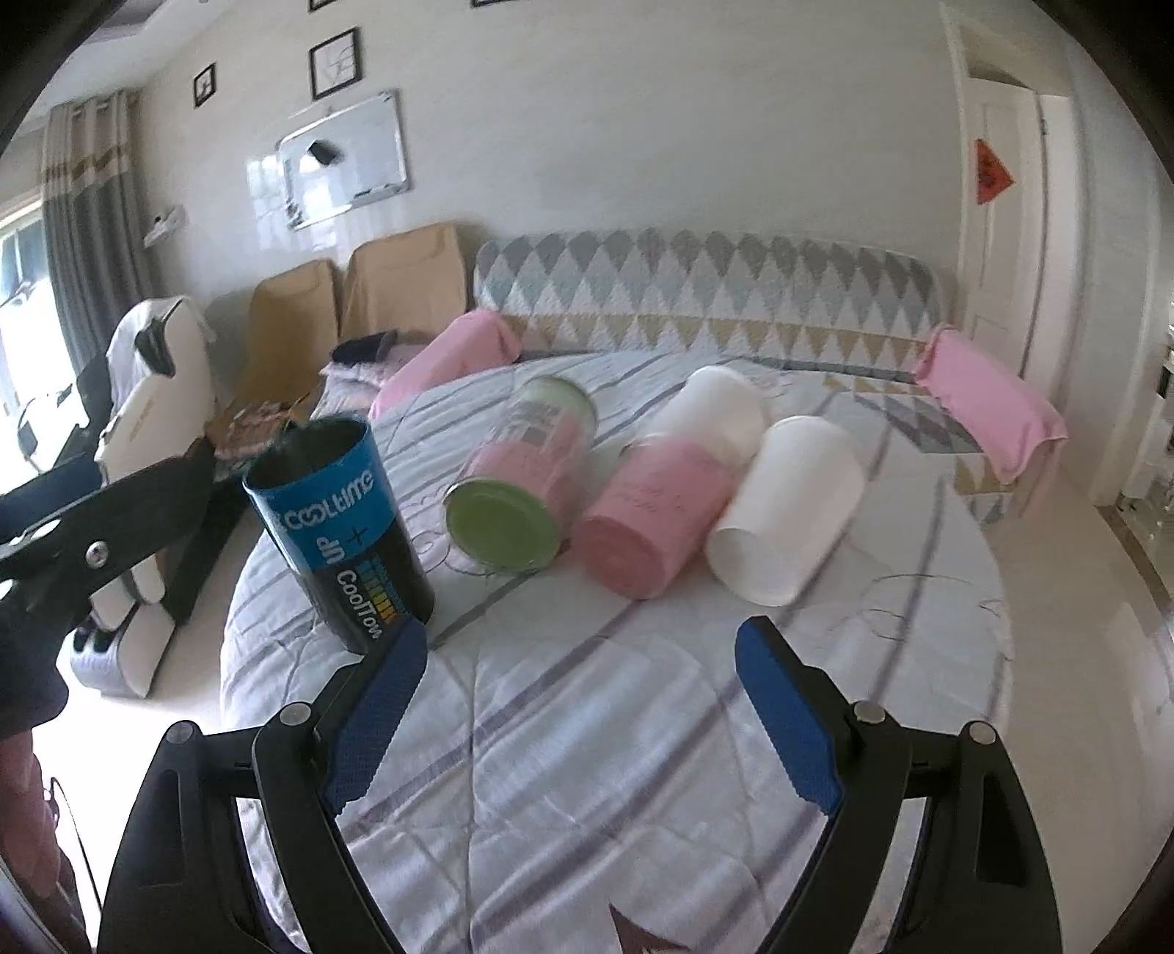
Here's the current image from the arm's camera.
Prompt: To turn away from the white paper cup near 800,492, should the wrist camera pan left or right?
Response: left

Prompt: Would turning the camera left swing it toward or away from the white paper cup near 800,492?
Response: away from

